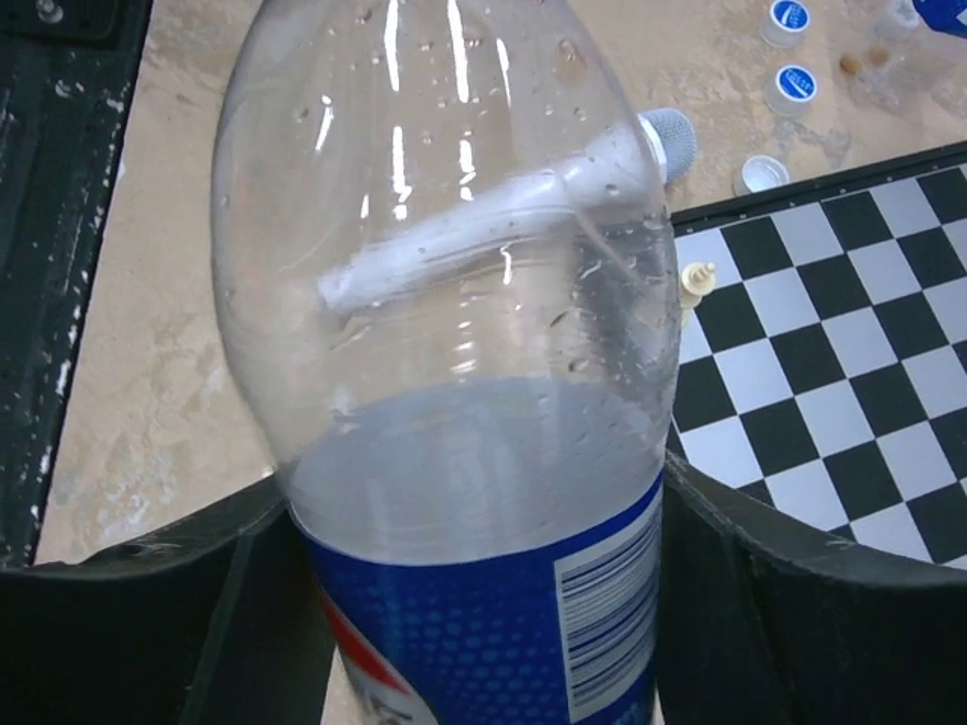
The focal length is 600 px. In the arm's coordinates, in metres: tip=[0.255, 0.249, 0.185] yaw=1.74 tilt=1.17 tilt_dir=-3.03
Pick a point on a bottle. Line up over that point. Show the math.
Bottle: pixel (494, 456)
Spot straight below the gripper: (454, 497)
Error right in the image ~ -0.006 m (measured parallel to the ground, though from here the point appears right of the landing spot)
Error up in the image ~ -0.014 m (measured parallel to the ground, though from here the point appears above the landing spot)
Image right, in the arm's axes = (cos(yaw), sin(yaw)) = (cos(1.74), sin(1.74)) = (-0.168, 0.986)
Image up, in the arm's axes = (-sin(yaw), cos(yaw)) = (-0.986, -0.168)
Move = error right * image right + error up * image up = -0.006 * (-0.168, 0.986) + (-0.014) * (-0.986, -0.168) = (0.015, -0.004) m
Target = tip + move = (0.255, 0.249) + (0.015, -0.004) = (0.270, 0.245) m
Length of the move = sqrt(0.015**2 + (-0.004)**2) = 0.016 m
Lined up already (within 0.02 m)? 0.016 < 0.02, so yes
